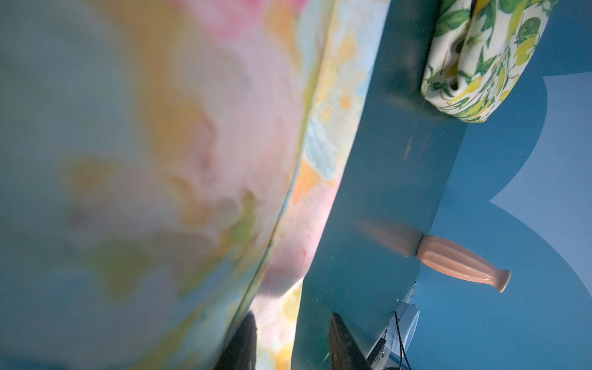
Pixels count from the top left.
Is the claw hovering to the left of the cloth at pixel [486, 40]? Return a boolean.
true
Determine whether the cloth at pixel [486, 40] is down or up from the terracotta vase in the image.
up
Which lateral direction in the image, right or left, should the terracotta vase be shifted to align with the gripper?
left
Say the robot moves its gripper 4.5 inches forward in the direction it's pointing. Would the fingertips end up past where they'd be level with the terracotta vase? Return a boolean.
false
